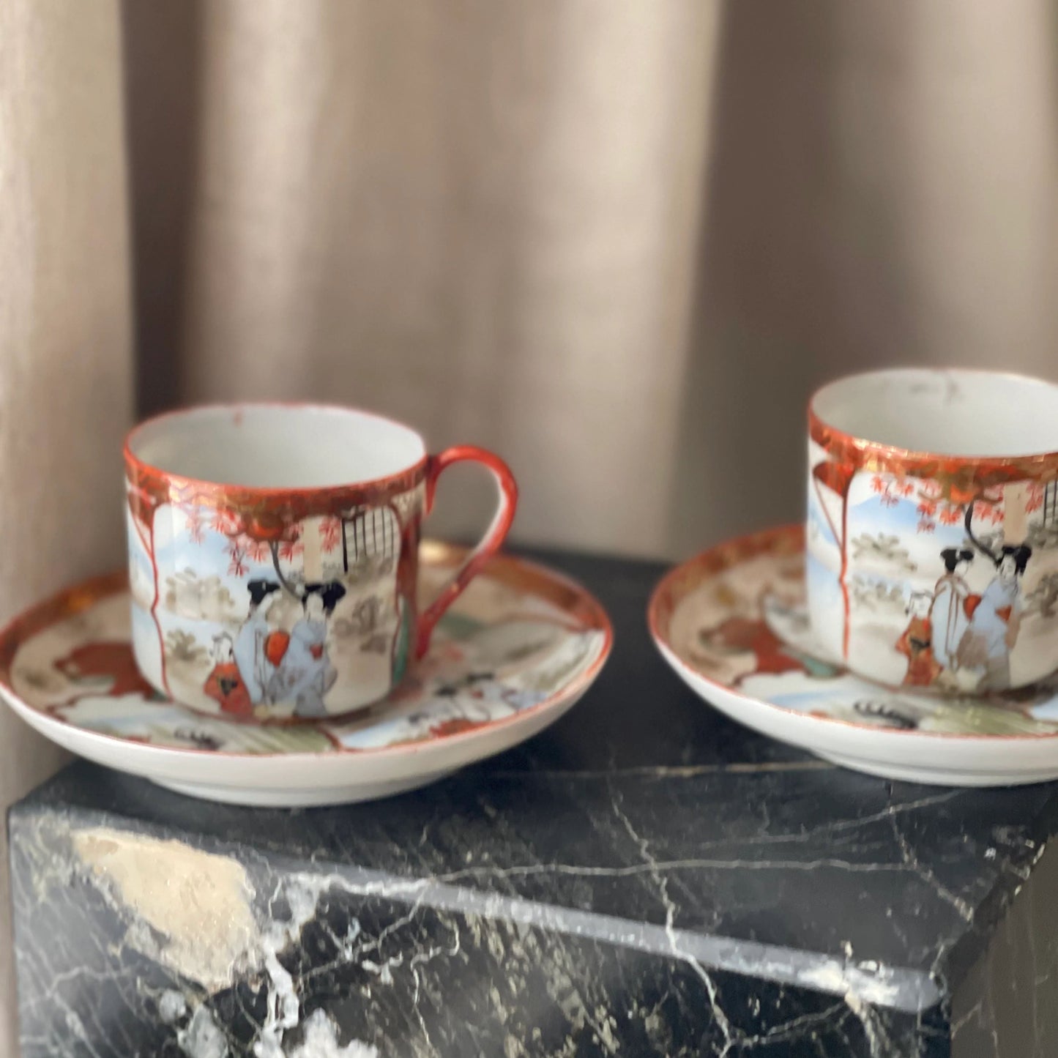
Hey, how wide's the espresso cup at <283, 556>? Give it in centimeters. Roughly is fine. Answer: 8 centimeters
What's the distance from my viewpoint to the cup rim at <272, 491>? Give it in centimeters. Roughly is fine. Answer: 40 centimeters
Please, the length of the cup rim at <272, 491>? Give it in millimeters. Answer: 61 millimeters
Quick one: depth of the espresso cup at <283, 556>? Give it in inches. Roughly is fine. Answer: 16 inches
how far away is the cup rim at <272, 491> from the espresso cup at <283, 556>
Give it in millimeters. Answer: 14 millimeters
